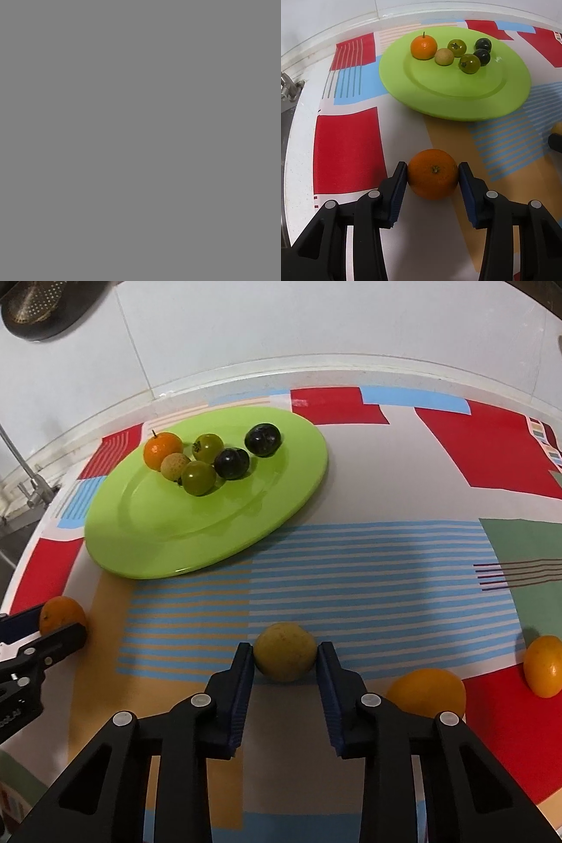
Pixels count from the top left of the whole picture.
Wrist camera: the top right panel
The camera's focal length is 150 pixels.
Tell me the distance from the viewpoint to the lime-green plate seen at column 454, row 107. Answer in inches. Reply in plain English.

I'd estimate 6.0 in.

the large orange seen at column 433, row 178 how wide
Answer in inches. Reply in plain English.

I'd estimate 1.4 in.

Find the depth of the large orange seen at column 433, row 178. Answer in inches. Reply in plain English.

3.7 in or so.

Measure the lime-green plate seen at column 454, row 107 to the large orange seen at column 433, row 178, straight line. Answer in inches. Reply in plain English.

approx 3.2 in

